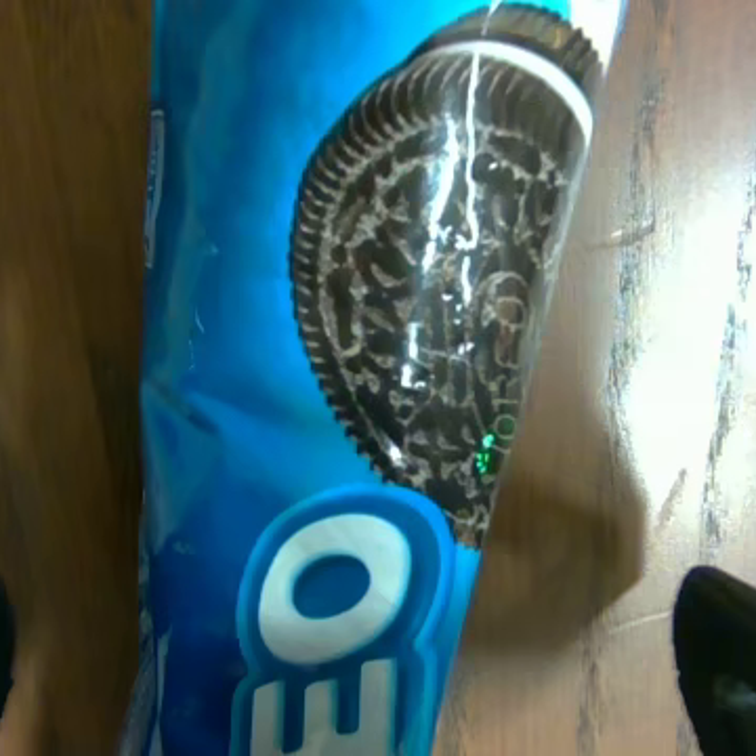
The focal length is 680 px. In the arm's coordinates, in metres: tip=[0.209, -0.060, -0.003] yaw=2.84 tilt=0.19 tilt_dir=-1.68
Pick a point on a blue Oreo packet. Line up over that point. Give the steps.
Blue Oreo packet: at (374, 122)
Where the gripper would land: (336, 578)
Offset right in the image ≈ 0.003 m
Offset up in the image ≈ 0.063 m
Image right, in the arm's axes = (cos(yaw), sin(yaw)) = (cos(2.84), sin(2.84)) = (-0.955, 0.297)
Image up, in the arm's axes = (-sin(yaw), cos(yaw)) = (-0.297, -0.955)
Move = offset right × image right + offset up × image up = 0.003 × (-0.955, 0.297) + 0.063 × (-0.297, -0.955) = (-0.022, -0.059) m
New position = tip + move = (0.209, -0.060) + (-0.022, -0.059) = (0.187, -0.119) m
Length of the move = √((-0.022)² + (-0.059)²) = 0.063 m
Lined up before moving (within 0.02 m)? 0.063 ≥ 0.02, so no
